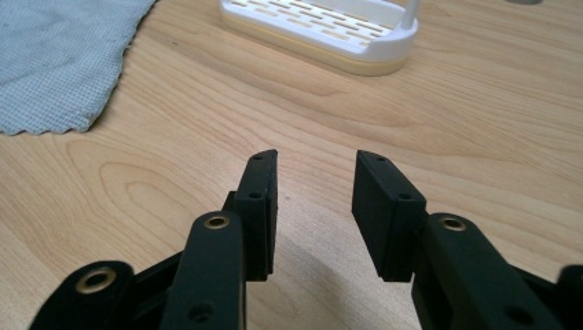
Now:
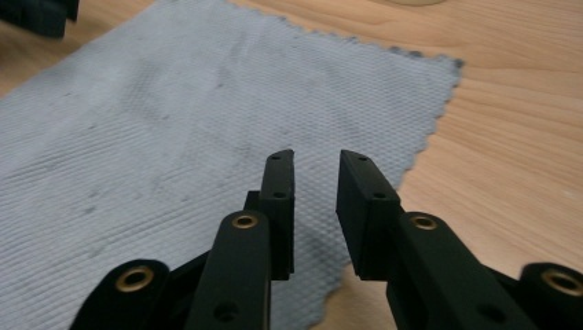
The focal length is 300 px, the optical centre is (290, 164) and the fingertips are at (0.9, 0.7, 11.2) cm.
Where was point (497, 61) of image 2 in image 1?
[445, 146]
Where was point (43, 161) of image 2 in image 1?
out of view
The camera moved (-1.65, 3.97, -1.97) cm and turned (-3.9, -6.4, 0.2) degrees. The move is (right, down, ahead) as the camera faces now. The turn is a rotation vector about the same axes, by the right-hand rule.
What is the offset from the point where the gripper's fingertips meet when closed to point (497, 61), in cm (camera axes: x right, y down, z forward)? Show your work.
Same point in image 1: (445, 146)
Lens distortion: small
With the camera's turn undone = (445, 146) rotated by (3.9, 6.4, -0.2) degrees = (491, 123)
Parallax in y = 123 − 61 = 62 px
Pixels from centre = 123 − 164 = -41 px
Depth = (focal length × move down − pixels from centre × move ahead) / parallax = (300 × 3.97 − (-41) × (-1.97)) / 62 = (1191 − 80.77) / 62 = 1110.23 / 62 = 17.9 cm
Right of the camera ≈ 12.4 cm
Down from the camera ≈ -6.3 cm
Offset = (right, down, depth) − fingertips = (12.4, -6.3, 17.9) − (0.9, 0.7, 11.2) = (11.5, -7.0, 6.7) cm
Between the fingers? no
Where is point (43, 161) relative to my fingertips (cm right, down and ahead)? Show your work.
Same point in image 1: out of view, so can't triangulate
Estimated depth ≈ 16.4 cm
Right of the camera ≈ -13.7 cm
Down from the camera ≈ -0.2 cm
Offset = (right, down, depth) − fingertips = (-13.7, -0.2, 16.4) − (0.9, 0.7, 11.2) = (-14.6, -0.9, 5.2) cm
Between the fingers? no
